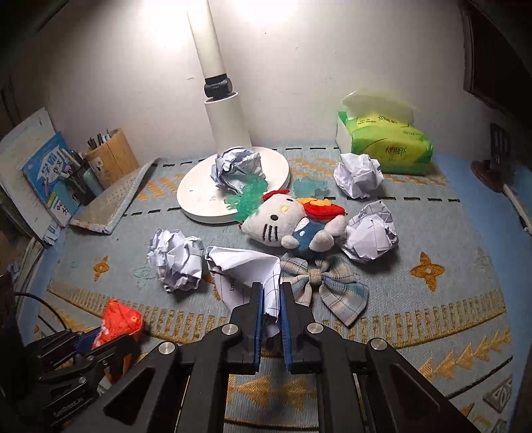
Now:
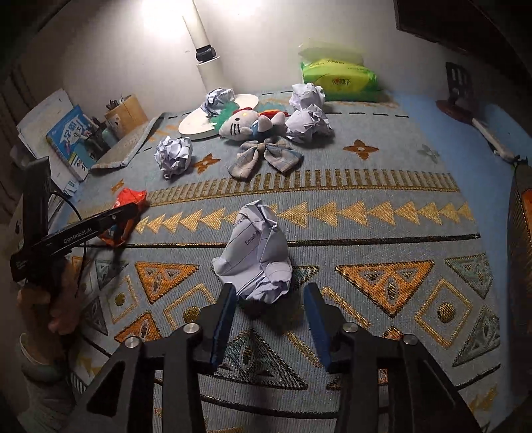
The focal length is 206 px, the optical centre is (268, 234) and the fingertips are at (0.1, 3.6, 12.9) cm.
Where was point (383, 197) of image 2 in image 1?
[449, 347]
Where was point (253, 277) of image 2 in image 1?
out of view
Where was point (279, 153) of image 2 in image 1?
[341, 292]
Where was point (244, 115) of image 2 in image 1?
[284, 210]
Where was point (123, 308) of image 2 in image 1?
out of view
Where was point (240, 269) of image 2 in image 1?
out of view
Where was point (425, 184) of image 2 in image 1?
[482, 314]
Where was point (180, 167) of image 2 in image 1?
[188, 283]
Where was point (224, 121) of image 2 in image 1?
[251, 213]
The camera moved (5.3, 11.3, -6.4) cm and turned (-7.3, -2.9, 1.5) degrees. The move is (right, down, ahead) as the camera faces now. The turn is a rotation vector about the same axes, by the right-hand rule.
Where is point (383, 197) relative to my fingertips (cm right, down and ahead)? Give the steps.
Match in image 1: (449, 347)
Lens distortion: too large to triangulate
Estimated depth: about 16.9 cm
Right of the camera: about 10.9 cm
Down from the camera: about -3.5 cm
Offset = (right, down, depth) - fingertips = (10.9, -3.5, 16.9) - (0.1, 3.6, 12.9) = (10.8, -7.1, 4.0) cm
Would closing now pinch that exact spot? no
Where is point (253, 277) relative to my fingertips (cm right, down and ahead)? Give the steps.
Match in image 1: out of view, so can't triangulate
Estimated depth: about 12.6 cm
Right of the camera = (x - centre x) * depth / focal length = (253 - 268) * 12.6 / 206 = -0.9 cm
Down from the camera = (y - centre y) * depth / focal length = (277 - 234) * 12.6 / 206 = 2.6 cm
Offset = (right, down, depth) - fingertips = (-0.9, 2.6, 12.6) - (0.1, 3.6, 12.9) = (-1.0, -1.0, -0.3) cm
Would closing now pinch that exact spot? maybe
